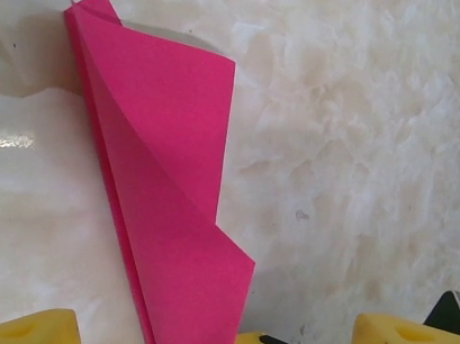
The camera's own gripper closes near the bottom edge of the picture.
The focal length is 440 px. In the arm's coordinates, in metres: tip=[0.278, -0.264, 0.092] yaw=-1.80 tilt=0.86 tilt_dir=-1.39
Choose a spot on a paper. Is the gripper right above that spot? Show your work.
Paper: at (159, 93)
Going straight down, the gripper lands at: (46, 250)
Gap right in the image: about 0.043 m
Gap up in the image: about 0.052 m
Image right, in the arm's axes = (cos(yaw), sin(yaw)) = (cos(-1.80), sin(-1.80)) = (-0.227, -0.974)
Image up, in the arm's axes = (-sin(yaw), cos(yaw)) = (0.974, -0.227)
Move = gap right * image right + gap up * image up = 0.043 * (-0.227, -0.974) + 0.052 * (0.974, -0.227) = (0.041, -0.054) m
Target = tip + move = (0.278, -0.264) + (0.041, -0.054) = (0.319, -0.318) m
Distance to move = sqrt(0.041^2 + (-0.054)^2) = 0.068 m
Lined up (within 0.02 m)? 0.068 >= 0.02, so no
